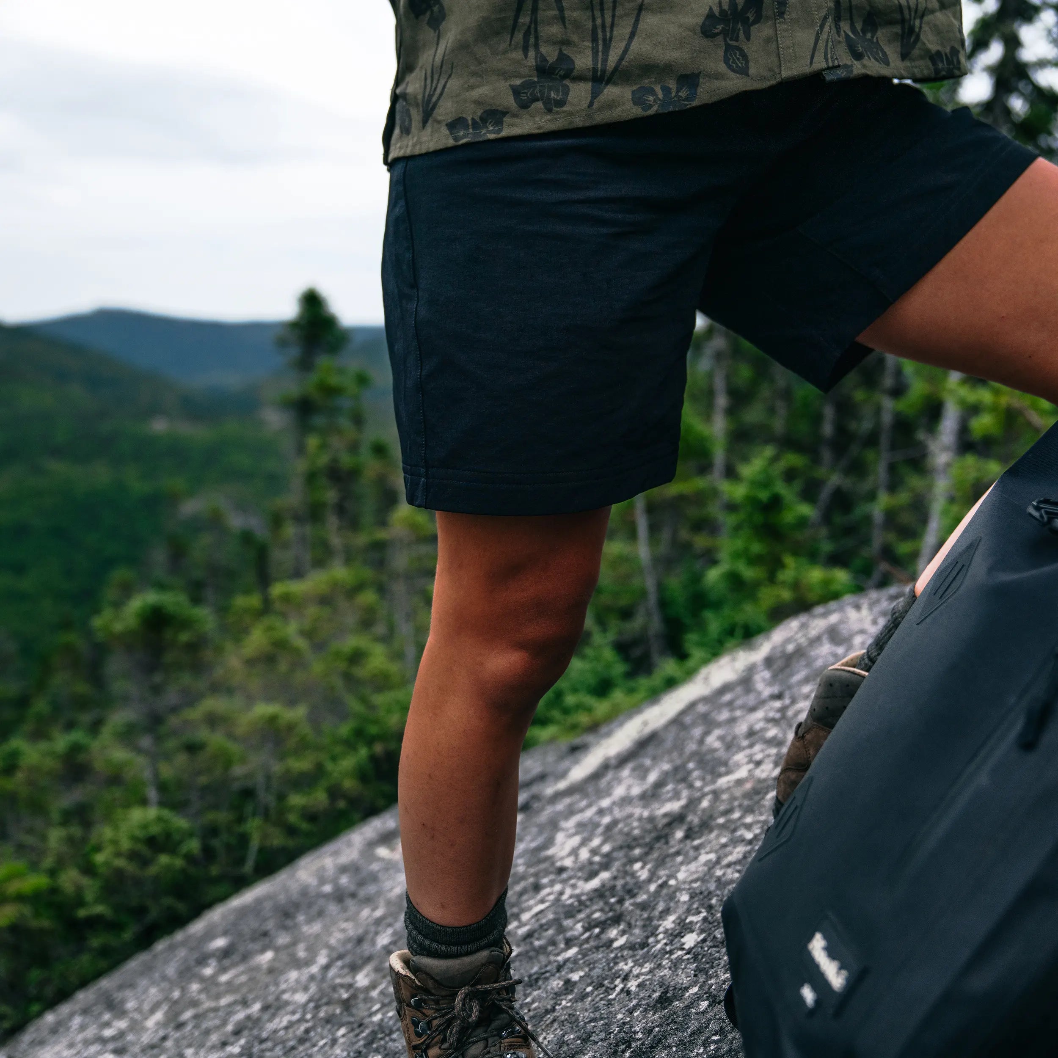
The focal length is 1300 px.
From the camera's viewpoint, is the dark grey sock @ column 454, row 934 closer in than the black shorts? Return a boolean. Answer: false
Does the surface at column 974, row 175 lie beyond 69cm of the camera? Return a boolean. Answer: true
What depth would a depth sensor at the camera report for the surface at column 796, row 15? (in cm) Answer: around 113.2cm
